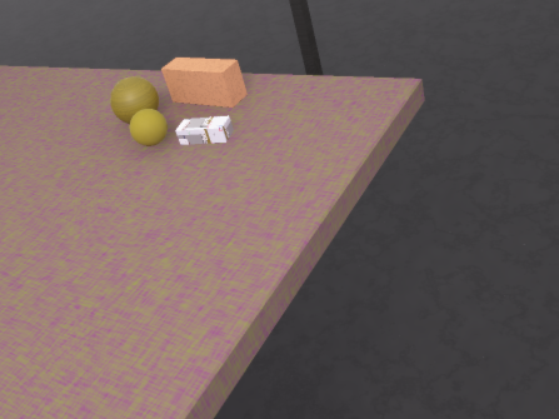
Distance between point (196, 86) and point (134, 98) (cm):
7.5
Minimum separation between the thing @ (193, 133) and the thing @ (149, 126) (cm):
1.6
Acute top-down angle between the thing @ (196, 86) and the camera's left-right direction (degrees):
32
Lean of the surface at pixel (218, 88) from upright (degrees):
0
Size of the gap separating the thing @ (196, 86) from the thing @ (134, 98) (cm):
2.0
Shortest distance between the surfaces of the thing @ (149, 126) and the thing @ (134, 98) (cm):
1.7
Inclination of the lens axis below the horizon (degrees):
36
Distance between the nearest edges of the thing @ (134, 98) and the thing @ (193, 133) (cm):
5.7
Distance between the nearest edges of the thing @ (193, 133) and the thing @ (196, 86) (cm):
5.1
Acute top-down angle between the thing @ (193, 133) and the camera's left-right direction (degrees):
16
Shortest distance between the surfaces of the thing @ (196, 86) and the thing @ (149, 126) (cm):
6.4
